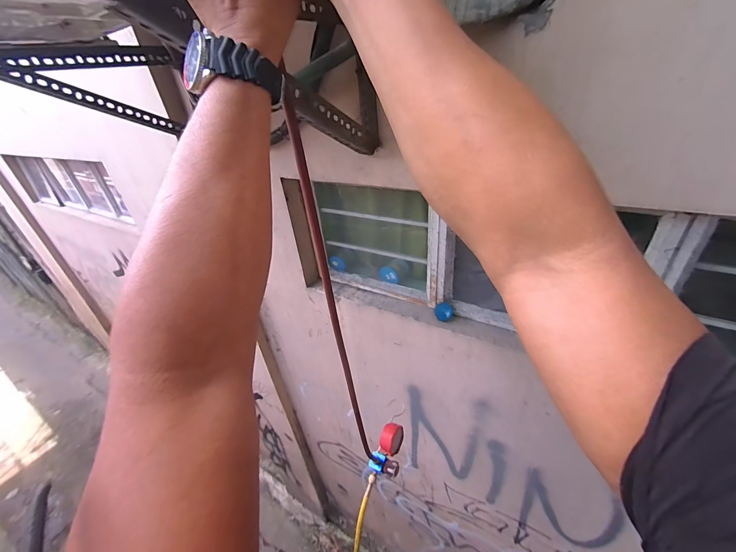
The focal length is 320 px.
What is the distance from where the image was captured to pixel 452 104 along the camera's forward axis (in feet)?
0.669

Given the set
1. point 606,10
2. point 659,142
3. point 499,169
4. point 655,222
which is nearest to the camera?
point 499,169

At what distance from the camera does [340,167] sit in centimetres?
79.7

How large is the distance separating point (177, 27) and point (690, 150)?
0.666m

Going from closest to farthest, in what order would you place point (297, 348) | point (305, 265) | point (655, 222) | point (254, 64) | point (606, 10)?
point (254, 64), point (606, 10), point (655, 222), point (305, 265), point (297, 348)

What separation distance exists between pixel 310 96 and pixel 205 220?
0.375 meters

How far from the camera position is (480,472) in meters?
1.121

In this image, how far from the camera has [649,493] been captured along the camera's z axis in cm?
15.9

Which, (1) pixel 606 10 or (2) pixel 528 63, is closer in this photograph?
(1) pixel 606 10

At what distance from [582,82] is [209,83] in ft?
1.679

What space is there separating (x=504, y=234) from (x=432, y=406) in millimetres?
979

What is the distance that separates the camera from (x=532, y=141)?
19.1 cm

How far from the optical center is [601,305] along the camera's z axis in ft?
0.593

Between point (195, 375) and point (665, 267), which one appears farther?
point (665, 267)

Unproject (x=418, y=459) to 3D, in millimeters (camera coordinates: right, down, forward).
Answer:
(208, 761, 1314)

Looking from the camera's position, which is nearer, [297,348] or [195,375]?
[195,375]

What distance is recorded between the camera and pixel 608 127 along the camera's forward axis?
48.0cm

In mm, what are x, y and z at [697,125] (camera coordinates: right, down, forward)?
(445, -204, 427)

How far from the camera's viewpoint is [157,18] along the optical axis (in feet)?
1.015

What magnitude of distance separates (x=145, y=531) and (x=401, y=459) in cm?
143.5

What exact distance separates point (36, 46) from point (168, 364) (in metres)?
0.826

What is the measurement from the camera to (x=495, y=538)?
1.312 meters

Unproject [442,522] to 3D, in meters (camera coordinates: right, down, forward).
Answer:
(0.354, 1.175, 1.507)
